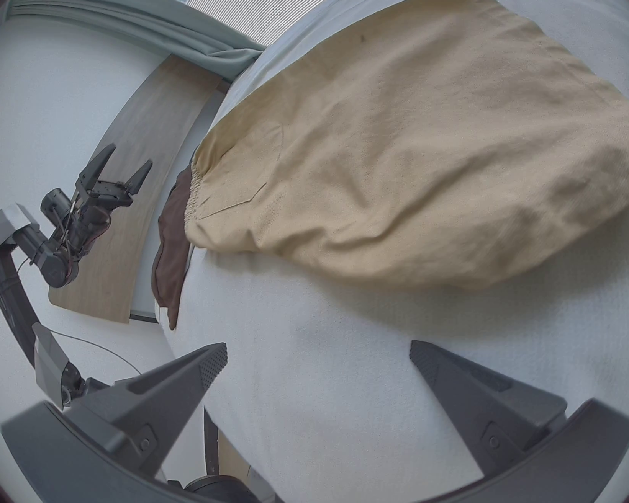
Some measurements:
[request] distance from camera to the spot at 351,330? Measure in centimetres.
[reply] Maybe 10.6cm.
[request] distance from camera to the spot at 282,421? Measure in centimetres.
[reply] Maybe 12.1cm.
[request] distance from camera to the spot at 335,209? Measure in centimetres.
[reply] Maybe 12.1cm.
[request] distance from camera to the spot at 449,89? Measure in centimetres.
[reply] Maybe 8.4cm.
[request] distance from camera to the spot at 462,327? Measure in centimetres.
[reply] Maybe 6.9cm.
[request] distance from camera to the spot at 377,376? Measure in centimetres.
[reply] Maybe 8.8cm.
